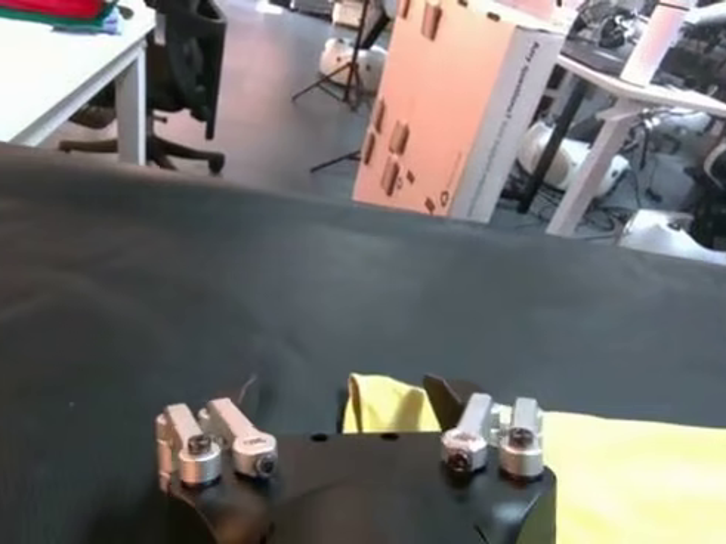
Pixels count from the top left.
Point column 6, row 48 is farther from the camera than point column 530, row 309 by 150 millimetres.
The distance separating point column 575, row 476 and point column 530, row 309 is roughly 122 millimetres.
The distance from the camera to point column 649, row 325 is 352 millimetres.
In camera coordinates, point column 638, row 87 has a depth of 1162 millimetres.
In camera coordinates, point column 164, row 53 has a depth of 1356 millimetres.
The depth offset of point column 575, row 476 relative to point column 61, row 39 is -317 millimetres.
